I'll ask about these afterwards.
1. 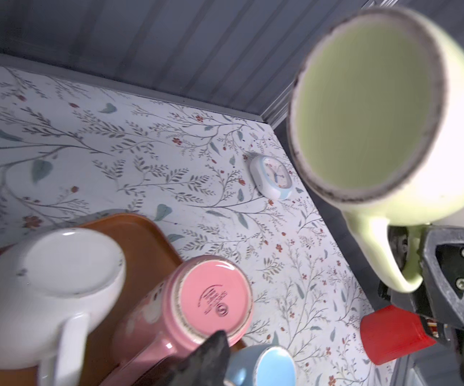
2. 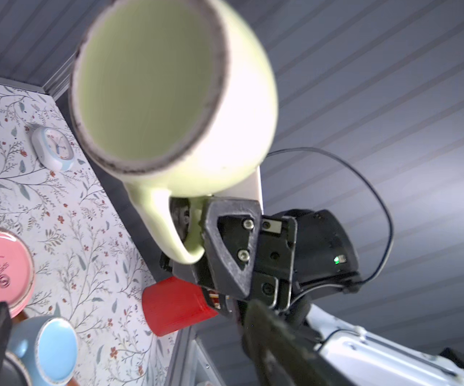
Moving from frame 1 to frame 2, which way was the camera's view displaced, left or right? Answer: right
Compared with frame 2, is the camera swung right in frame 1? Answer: no
